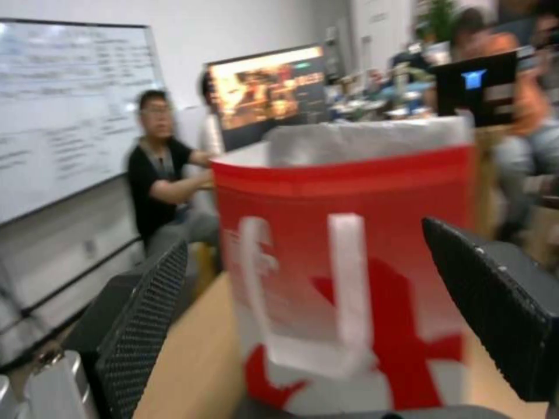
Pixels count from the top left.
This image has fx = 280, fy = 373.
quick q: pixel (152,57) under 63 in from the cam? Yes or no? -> no
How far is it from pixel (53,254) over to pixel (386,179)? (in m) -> ~2.65 m
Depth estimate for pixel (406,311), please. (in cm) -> That's 26 cm.
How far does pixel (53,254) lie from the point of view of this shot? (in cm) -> Somewhere near 214 cm.
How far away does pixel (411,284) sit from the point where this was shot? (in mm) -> Roughly 249 mm.
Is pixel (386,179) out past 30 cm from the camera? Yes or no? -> no
